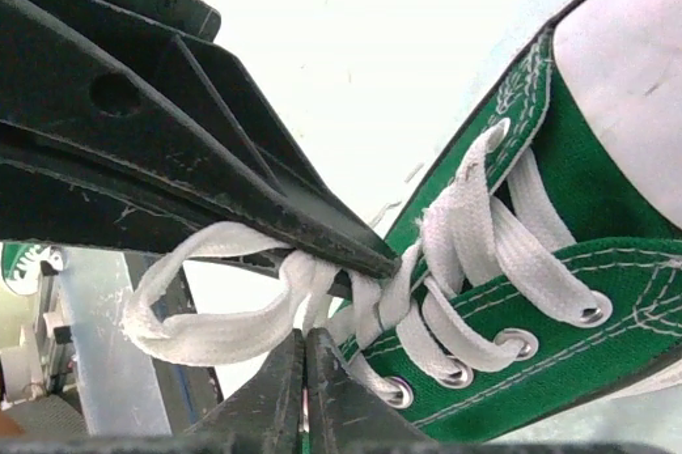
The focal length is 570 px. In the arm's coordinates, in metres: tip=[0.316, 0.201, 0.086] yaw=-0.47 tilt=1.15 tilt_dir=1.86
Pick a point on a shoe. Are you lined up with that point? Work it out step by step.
Shoe: at (623, 234)
Where the gripper would land if lowered vertically: (504, 302)
Offset right in the picture: about 0.062 m
Offset up in the picture: about 0.029 m
Picture right, in the arm's axes = (cos(yaw), sin(yaw)) = (cos(-0.47), sin(-0.47)) = (0.892, -0.453)
Picture up, in the arm's axes = (-sin(yaw), cos(yaw)) = (0.453, 0.892)
Move = offset right * picture right + offset up * picture up = 0.062 * (0.892, -0.453) + 0.029 * (0.453, 0.892) = (0.068, -0.002) m
New position = tip + move = (0.316, 0.201) + (0.068, -0.002) = (0.384, 0.199) m
Distance to move = sqrt(0.068^2 + (-0.002)^2) = 0.068 m
Lined up (within 0.02 m)? 0.068 >= 0.02, so no
